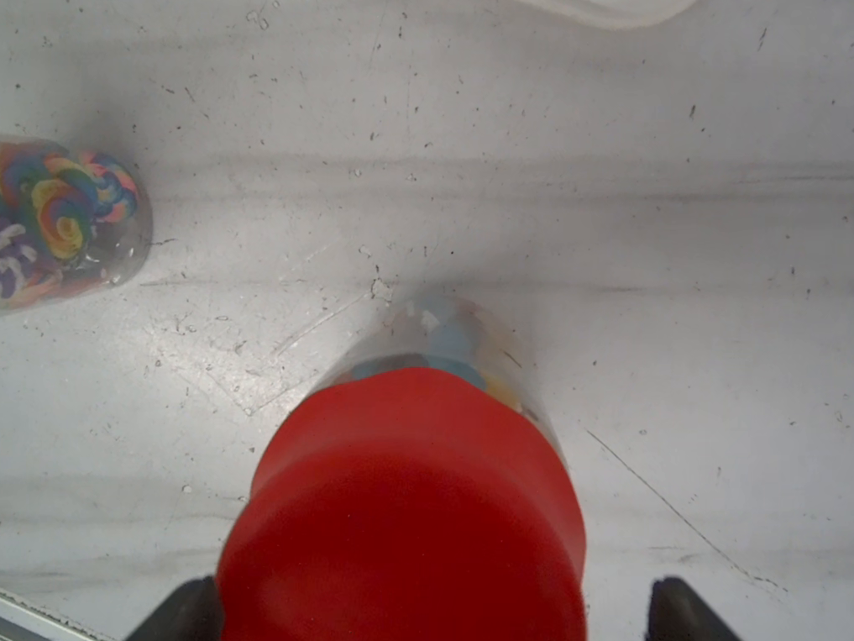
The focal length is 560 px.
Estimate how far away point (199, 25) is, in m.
0.211
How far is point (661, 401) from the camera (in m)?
0.217
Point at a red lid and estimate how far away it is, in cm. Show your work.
Position in the image: (404, 570)
Endpoints: (216, 578), (582, 578)
Size in pixels = 582 - 216 = 366 px
Real size ≈ 5.6 cm
Distance from the camera = focal length · real size / size in pixels = 560 · 5.6 / 366 = 8.6 cm
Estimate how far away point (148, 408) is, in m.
0.234
